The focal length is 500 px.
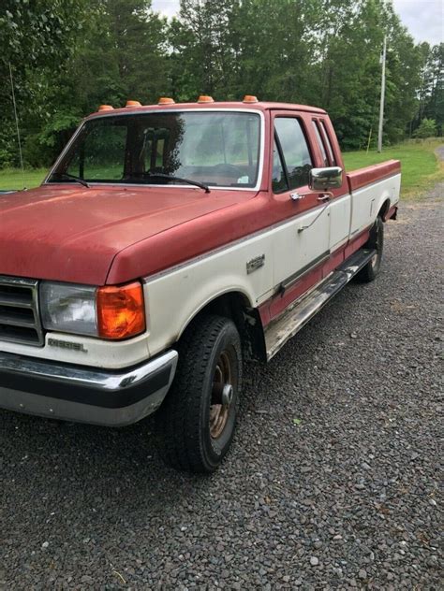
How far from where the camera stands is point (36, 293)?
2.15 m

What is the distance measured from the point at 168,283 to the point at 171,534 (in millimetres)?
1194

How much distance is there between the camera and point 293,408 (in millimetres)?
3469

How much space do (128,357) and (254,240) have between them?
4.05 feet

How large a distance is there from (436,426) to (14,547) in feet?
8.28

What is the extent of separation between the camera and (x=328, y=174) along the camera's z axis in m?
3.56

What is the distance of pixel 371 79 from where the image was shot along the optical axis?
5416 centimetres

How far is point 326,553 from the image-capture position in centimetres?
228

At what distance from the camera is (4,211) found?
279 centimetres

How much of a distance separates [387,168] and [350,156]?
3032 cm

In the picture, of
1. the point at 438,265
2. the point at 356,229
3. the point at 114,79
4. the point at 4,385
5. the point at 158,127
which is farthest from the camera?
the point at 114,79

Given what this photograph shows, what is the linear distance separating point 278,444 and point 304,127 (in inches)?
106

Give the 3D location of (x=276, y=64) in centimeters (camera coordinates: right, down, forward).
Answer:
(502, -2126, 4612)

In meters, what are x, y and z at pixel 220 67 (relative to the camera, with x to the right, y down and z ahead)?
(-0.14, -22.30, 49.19)

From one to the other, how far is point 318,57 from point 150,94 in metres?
16.3

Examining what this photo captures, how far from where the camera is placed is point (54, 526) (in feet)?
7.98

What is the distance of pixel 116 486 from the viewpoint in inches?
106

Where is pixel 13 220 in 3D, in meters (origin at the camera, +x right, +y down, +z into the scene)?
(-1.05, -0.38, 2.53)

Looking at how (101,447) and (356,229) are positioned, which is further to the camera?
(356,229)

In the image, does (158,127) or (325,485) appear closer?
(325,485)

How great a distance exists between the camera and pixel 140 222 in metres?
2.43

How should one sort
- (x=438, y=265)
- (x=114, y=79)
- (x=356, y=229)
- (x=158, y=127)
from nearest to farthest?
(x=158, y=127) → (x=356, y=229) → (x=438, y=265) → (x=114, y=79)

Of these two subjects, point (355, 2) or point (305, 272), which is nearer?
point (305, 272)
